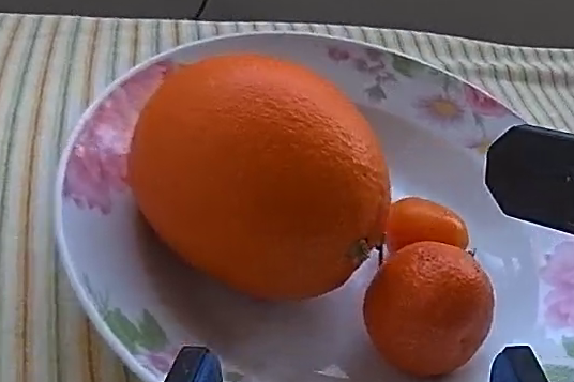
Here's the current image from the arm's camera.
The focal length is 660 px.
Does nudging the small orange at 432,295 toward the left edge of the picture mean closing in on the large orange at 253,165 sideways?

yes

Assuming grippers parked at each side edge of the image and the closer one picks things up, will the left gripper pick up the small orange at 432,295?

no

